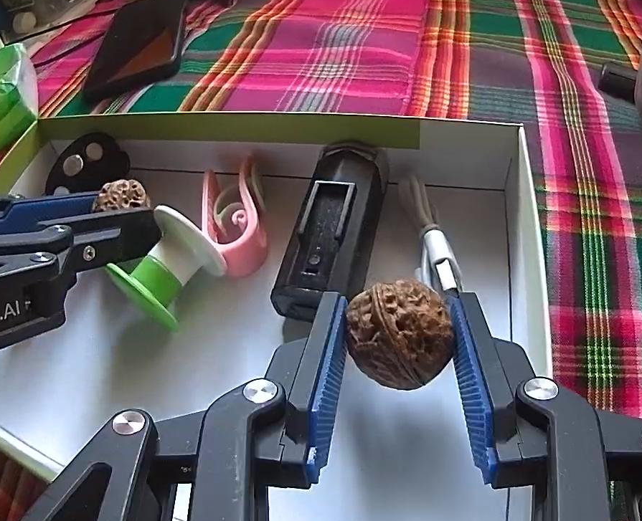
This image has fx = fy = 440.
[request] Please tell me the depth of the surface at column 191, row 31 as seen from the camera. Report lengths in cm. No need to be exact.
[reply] approx. 30 cm
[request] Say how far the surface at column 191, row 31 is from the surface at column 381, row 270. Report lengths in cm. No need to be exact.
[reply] approx. 26 cm
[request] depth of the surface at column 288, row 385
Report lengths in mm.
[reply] approx. 87 mm
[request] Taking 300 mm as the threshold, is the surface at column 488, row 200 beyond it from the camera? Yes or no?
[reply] no
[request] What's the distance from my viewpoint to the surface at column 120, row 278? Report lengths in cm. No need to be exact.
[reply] approx. 13 cm
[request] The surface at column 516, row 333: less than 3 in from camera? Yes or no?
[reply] no
